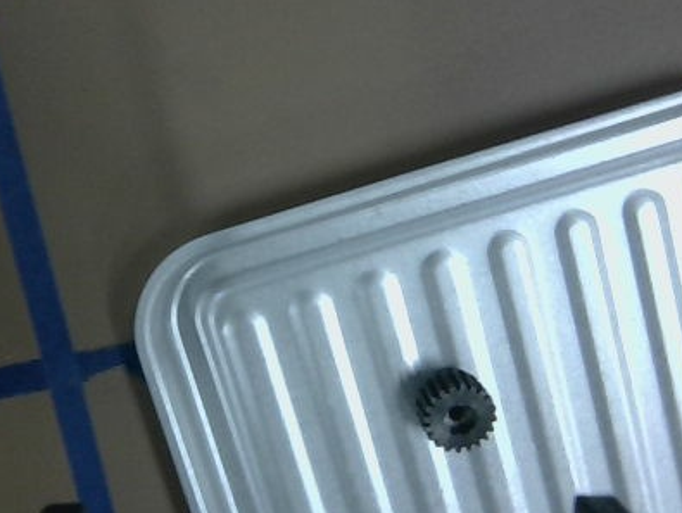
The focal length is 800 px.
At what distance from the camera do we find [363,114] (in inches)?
8.84

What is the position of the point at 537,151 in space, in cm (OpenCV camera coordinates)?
(5.5, -3.0, 22.9)

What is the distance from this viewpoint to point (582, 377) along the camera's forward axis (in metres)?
0.245

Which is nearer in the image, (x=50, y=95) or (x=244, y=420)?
(x=50, y=95)

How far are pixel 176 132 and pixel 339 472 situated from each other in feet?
0.370

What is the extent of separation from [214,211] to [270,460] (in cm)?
7.7

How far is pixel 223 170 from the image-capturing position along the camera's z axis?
22.4 centimetres

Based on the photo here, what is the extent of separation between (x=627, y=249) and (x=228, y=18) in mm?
131

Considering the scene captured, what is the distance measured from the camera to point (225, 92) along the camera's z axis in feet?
0.721

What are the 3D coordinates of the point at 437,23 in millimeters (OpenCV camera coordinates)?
(27, -65, 222)

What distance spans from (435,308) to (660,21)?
101 mm

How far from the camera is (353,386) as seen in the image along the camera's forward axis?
0.785 ft

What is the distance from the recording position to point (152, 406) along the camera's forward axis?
237 millimetres

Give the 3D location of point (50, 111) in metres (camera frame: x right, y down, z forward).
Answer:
(-0.081, -0.040, 0.216)

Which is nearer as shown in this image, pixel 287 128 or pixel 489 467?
pixel 287 128

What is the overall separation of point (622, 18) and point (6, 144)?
6.92 inches

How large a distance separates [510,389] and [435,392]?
2.6cm

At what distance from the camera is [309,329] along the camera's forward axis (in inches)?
9.22

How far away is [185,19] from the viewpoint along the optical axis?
0.704ft

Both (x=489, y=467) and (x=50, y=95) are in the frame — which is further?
(x=489, y=467)

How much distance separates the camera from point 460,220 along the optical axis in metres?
0.231
